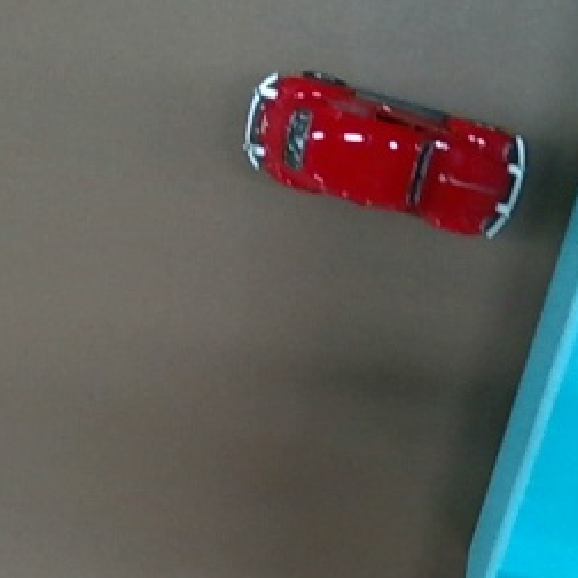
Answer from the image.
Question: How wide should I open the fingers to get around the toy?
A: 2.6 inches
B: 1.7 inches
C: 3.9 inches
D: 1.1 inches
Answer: B: 1.7 inches

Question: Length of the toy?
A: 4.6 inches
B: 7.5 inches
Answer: A: 4.6 inches

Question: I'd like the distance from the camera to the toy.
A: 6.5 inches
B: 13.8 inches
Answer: B: 13.8 inches

